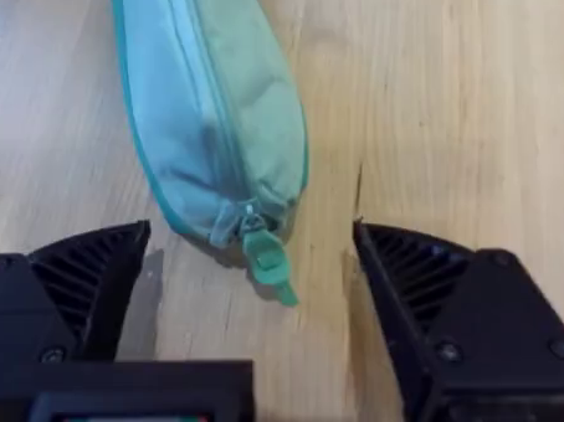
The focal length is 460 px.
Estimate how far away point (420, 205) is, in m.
0.254
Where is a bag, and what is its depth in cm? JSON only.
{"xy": [210, 91], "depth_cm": 17.4}
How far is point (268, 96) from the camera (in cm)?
20.3
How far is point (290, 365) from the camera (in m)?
0.223
